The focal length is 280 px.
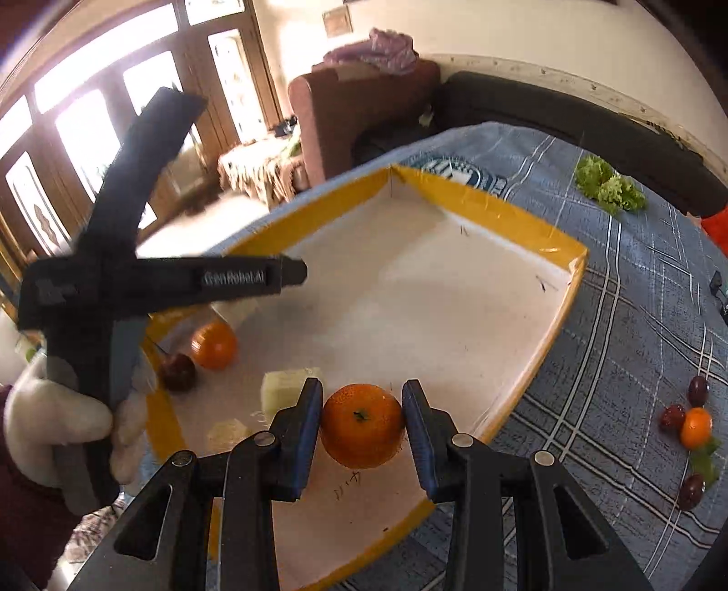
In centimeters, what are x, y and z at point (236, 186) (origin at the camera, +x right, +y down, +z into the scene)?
(-108.0, -112.4, 210.3)

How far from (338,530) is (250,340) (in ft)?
0.48

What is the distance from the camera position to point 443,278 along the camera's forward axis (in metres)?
0.22

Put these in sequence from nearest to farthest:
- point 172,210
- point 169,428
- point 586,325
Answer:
point 169,428
point 586,325
point 172,210

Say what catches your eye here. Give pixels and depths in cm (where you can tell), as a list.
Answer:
- orange (214, 346): 17.5 cm
- cloth (614, 318)
- plum (179, 372): 17.1 cm

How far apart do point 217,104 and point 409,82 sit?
2.16m

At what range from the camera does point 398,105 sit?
117.5 cm

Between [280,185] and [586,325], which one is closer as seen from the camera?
[586,325]

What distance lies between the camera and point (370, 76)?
980 millimetres

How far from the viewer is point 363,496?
12.8 cm

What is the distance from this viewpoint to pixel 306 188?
145.5 centimetres

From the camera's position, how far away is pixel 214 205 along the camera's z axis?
7.396 ft

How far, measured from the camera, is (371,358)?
18.2cm

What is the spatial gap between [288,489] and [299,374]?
0.09 metres

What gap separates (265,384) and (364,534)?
99 millimetres

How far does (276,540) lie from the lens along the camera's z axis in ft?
0.37

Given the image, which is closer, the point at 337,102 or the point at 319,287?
the point at 319,287

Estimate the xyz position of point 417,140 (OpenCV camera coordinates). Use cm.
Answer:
(28.0, -83.6, 113.7)
